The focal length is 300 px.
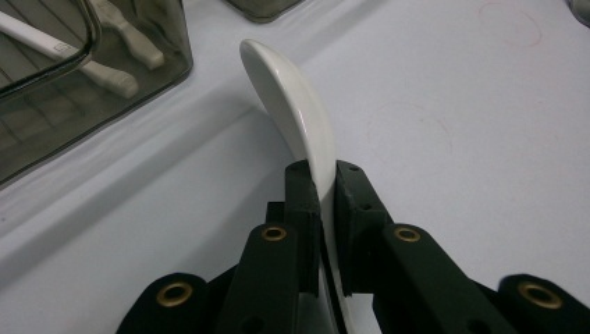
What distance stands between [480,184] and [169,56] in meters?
0.139

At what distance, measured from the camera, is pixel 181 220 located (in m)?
0.106

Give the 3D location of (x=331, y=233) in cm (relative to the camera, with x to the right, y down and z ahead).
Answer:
(1.0, 1.9, 8.7)

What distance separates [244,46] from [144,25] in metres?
0.035

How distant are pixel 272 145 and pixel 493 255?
95 millimetres

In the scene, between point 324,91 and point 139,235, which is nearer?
point 139,235

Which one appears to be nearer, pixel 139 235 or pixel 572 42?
pixel 139 235

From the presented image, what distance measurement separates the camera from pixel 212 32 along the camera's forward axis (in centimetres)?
14.8

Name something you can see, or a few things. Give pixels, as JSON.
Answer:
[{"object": "white ceramic spoon", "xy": [290, 105]}]

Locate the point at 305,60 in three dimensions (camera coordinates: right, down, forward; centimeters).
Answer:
(0.5, -5.2, 14.8)

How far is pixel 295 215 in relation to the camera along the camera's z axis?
0.074 meters

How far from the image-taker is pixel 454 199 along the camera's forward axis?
12.3 cm

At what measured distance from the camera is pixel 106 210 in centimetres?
10.4

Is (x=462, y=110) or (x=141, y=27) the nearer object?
(x=141, y=27)

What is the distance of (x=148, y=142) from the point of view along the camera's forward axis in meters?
0.118

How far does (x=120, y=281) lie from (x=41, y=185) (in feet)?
0.151

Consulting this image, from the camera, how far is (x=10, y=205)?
101mm

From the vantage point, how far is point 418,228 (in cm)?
7.0
